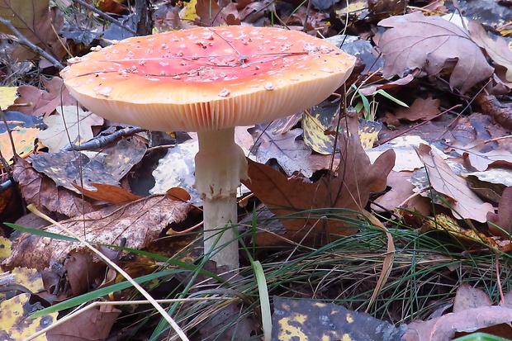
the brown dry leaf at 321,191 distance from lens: 31.3 cm
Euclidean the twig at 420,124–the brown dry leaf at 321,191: 15.3 cm
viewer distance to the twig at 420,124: 43.3 cm
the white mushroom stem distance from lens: 30.2 cm
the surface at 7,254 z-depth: 32.1 cm
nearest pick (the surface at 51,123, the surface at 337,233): The surface at 337,233
